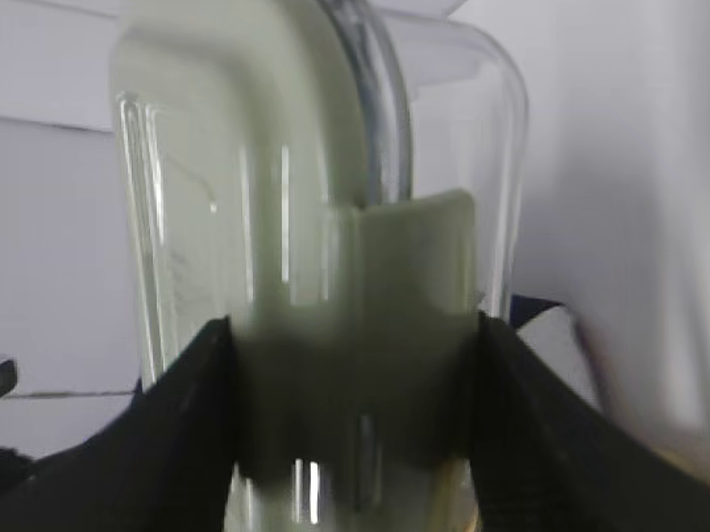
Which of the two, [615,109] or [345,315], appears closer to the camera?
[345,315]

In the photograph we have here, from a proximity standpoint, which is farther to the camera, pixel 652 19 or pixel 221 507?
pixel 652 19

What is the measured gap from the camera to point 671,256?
0.994 feet

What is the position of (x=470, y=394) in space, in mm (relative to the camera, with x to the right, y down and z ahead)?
(19, 21, 106)

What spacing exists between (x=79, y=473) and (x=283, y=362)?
30 mm

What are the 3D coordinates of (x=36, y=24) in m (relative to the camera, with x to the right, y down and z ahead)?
(-0.264, -0.200, 0.530)

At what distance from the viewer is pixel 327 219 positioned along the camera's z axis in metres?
0.08

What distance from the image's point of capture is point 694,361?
0.29 meters

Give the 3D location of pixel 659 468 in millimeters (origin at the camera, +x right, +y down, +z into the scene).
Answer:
(34, 22, 73)

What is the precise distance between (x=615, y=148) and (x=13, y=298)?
73.5 centimetres

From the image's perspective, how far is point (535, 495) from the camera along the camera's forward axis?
0.08 metres

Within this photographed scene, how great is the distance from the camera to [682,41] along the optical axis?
11.68 inches

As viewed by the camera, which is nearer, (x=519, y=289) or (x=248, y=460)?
(x=248, y=460)

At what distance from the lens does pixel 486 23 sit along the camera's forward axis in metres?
0.46

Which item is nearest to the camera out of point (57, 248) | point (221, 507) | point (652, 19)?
point (221, 507)

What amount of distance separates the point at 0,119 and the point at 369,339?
2.746ft

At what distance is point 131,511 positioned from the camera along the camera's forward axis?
0.07 meters

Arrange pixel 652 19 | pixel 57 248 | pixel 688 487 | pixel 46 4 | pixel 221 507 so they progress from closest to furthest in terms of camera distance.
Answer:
pixel 688 487 → pixel 221 507 → pixel 652 19 → pixel 46 4 → pixel 57 248

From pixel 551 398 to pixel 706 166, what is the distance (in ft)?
0.80

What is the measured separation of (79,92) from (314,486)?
27.17 inches

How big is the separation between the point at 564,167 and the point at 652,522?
0.33 m

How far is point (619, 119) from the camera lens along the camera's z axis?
13.10 inches

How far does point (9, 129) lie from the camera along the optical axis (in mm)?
786
